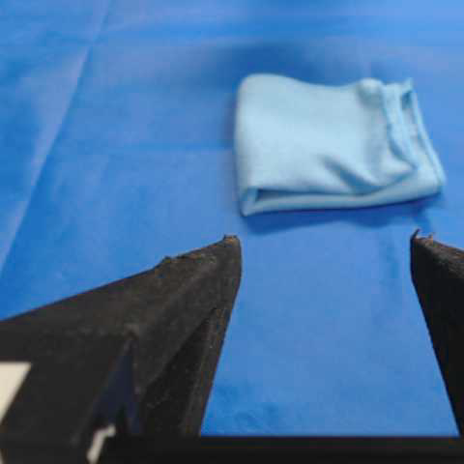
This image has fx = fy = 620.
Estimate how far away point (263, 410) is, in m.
0.329
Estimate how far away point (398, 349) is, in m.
0.355
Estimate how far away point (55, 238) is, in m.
0.419
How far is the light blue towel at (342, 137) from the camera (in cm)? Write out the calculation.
Actual span ~ 15.2 cm
Edge pixels: (234, 146), (427, 131)
Apparent span = sqrt((427 - 234)**2 + (146 - 131)**2) = 194 px
Distance = focal length * actual span / apparent span = 620 * 15.2 / 194 = 48.6 cm
